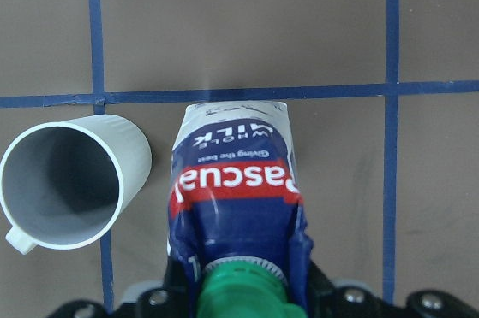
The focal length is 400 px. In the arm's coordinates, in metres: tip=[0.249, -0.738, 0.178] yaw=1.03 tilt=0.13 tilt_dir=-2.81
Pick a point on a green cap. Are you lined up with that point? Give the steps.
Green cap: at (243, 293)
Going straight down, the gripper lands at: (235, 261)
Gap right in the picture ≈ 0.004 m
Gap up in the picture ≈ 0.006 m (measured in the arm's xy plane; from this camera angle, the point appears below the landing spot)
Picture right, in the arm's axes = (cos(yaw), sin(yaw)) = (cos(1.03), sin(1.03)) = (0.515, 0.857)
Picture up, in the arm's axes = (-sin(yaw), cos(yaw)) = (-0.857, 0.515)
Move = gap right × picture right + gap up × picture up = 0.004 × (0.515, 0.857) + 0.006 × (-0.857, 0.515) = (-0.003, 0.007) m
Goal = tip + move = (0.249, -0.738) + (-0.003, 0.007) = (0.246, -0.731) m
Length of the move = √((-0.003)² + 0.007²) = 0.008 m
Lined up (within 0.02 m)? 0.008 < 0.02, so yes
